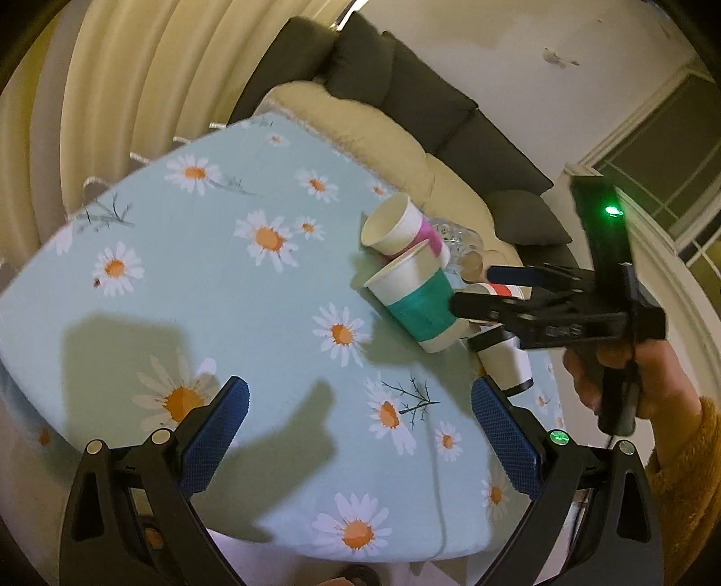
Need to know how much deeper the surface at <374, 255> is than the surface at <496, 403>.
22.5 cm.
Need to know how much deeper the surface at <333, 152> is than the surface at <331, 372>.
21.5 cm.
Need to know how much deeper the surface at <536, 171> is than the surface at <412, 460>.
84.1 cm.
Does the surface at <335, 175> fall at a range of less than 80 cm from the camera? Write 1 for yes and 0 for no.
1
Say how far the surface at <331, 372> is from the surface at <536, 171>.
137.8 cm.
